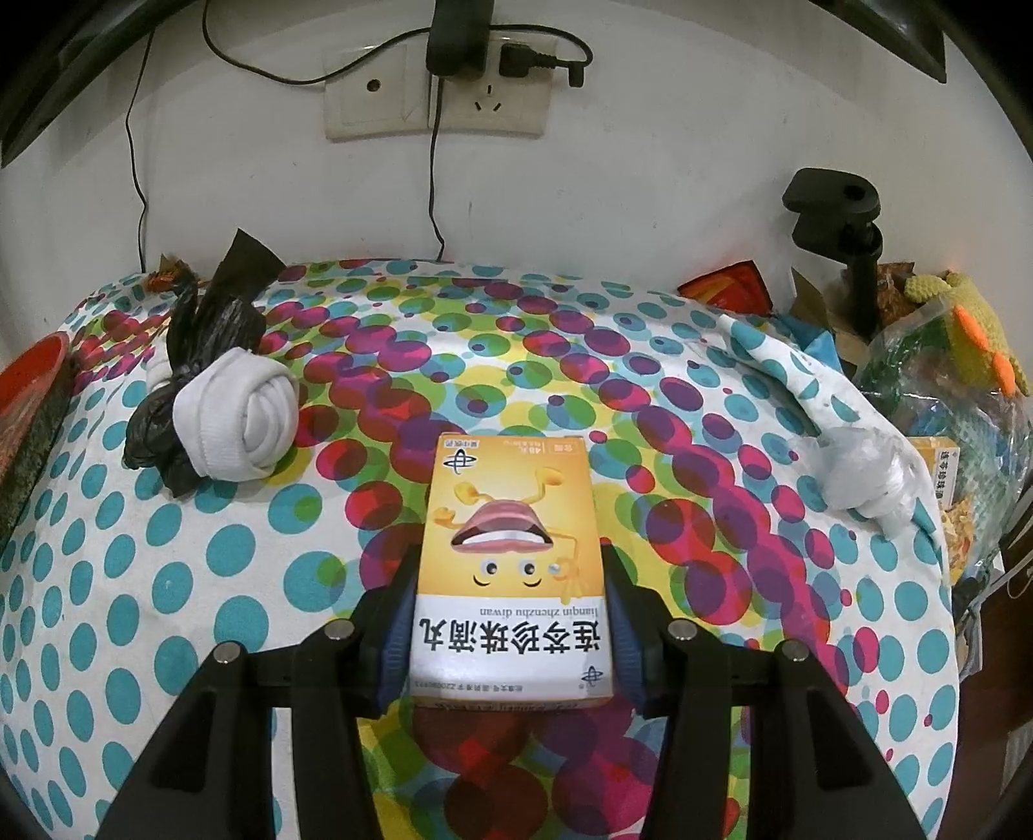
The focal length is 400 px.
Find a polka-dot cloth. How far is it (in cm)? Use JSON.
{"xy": [194, 563], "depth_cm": 12.0}
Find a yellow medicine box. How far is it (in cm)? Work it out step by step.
Position in the image: (511, 556)
Endpoints: (419, 571), (602, 571)
Size in pixels = 602 - 419 = 183 px
Real size ≈ 5.0 cm
Depth = focal length * real size / size in pixels = 400 * 5.0 / 183 = 10.9 cm
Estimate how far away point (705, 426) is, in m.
0.194
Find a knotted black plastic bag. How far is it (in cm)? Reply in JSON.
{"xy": [194, 336], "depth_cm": 13.8}
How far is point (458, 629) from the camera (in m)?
0.092
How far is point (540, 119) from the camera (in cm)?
20.9
